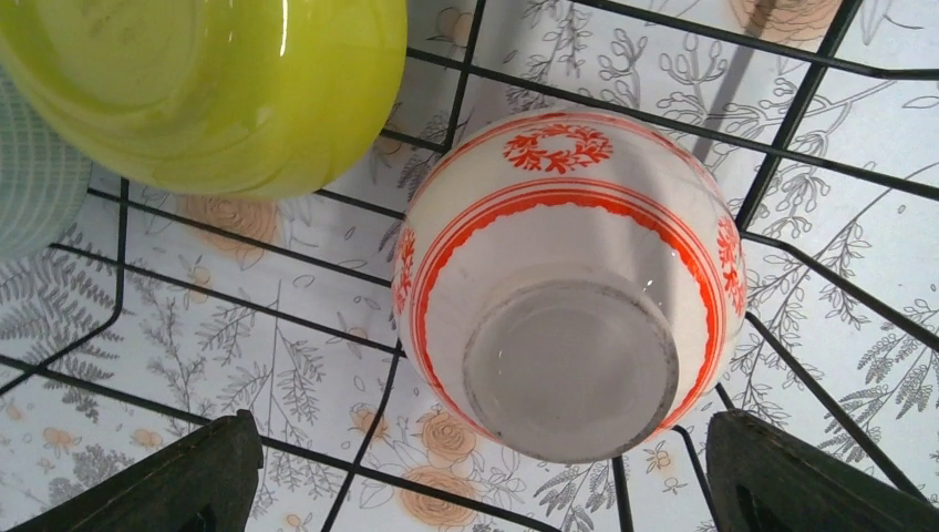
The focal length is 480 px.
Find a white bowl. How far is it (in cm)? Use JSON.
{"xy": [568, 287], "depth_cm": 9.3}
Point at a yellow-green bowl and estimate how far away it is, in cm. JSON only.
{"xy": [223, 96], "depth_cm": 11.2}
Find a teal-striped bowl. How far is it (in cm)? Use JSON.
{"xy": [43, 166], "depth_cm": 16.9}
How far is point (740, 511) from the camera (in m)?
0.082
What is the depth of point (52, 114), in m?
0.124
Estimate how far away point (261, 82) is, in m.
0.110
